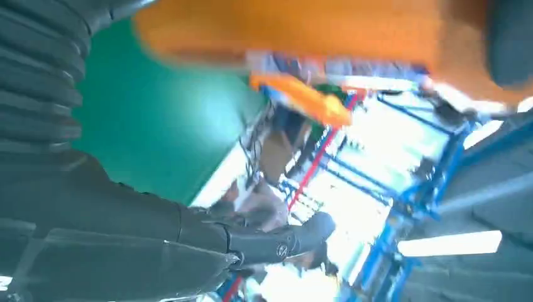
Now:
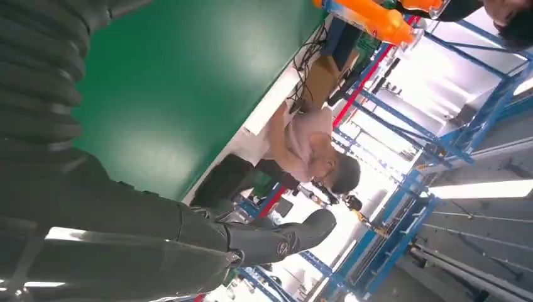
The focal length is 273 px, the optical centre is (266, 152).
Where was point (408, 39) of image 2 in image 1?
[347, 123]
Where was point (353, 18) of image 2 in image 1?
[293, 102]
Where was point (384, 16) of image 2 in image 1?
[322, 103]
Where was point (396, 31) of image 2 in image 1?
[336, 116]
